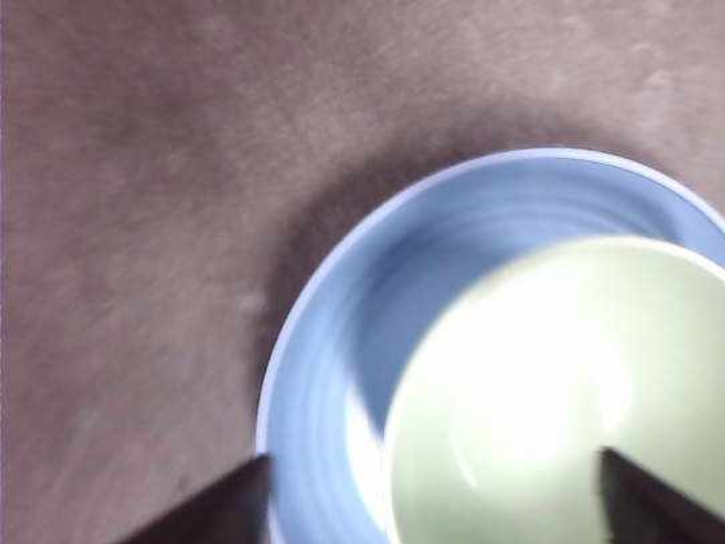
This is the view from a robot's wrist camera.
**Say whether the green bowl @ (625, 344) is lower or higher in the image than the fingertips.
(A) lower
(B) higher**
(B)

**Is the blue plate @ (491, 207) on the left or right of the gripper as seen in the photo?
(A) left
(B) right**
(B)

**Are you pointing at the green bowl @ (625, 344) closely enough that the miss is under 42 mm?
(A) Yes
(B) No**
(B)

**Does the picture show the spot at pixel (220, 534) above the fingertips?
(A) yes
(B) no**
(B)

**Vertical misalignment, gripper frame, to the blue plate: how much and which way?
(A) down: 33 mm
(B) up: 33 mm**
(B)

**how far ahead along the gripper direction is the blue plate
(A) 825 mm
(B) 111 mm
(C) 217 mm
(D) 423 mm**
(B)

